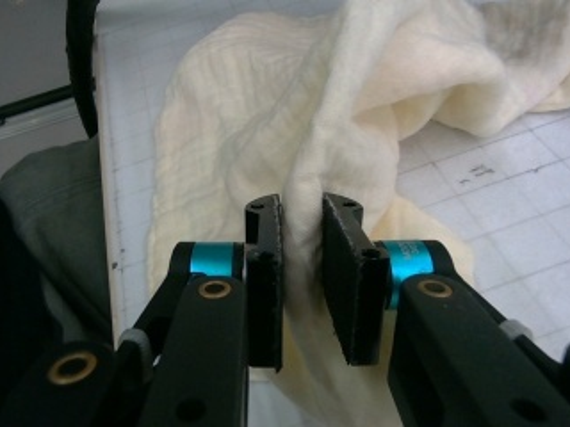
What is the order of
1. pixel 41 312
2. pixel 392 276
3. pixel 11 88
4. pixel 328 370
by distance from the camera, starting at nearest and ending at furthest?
pixel 392 276 < pixel 328 370 < pixel 41 312 < pixel 11 88

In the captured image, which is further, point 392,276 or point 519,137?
point 519,137

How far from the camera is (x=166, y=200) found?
0.177 metres

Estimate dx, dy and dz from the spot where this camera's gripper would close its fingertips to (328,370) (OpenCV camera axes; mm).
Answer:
(10, 32, -12)

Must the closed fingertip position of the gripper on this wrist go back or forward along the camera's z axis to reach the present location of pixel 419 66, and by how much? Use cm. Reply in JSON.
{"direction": "forward", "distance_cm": 2.1}

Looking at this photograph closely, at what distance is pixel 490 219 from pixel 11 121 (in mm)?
1536

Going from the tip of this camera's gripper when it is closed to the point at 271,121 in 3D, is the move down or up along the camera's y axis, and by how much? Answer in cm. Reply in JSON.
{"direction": "up", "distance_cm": 4.4}

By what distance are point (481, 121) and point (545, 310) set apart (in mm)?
81

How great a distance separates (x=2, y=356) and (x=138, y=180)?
13.0 centimetres

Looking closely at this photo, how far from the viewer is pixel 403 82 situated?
0.443ft

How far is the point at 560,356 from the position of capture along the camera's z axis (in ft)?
0.421

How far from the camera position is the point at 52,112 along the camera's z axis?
125.9cm

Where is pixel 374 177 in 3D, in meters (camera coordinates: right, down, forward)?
(0.031, -0.013, 0.137)

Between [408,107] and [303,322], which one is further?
[408,107]

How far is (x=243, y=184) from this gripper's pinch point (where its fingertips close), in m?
0.052

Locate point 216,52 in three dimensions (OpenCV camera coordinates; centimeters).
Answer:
(-3.5, -8.2, 19.5)

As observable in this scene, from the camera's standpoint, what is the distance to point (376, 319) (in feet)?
0.263

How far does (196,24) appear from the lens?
262 millimetres

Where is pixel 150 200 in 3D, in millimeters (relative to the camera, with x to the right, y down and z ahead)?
(-65, -6, 181)

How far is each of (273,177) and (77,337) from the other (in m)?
0.185

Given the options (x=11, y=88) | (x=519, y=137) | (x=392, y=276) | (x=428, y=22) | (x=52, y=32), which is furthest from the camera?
(x=52, y=32)

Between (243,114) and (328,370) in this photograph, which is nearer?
(328,370)

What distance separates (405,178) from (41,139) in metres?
1.339

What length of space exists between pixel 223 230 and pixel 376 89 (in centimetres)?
7.9

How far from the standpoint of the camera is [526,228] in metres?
0.154

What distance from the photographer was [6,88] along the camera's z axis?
1.358 metres

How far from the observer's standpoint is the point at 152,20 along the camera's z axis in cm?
27.2
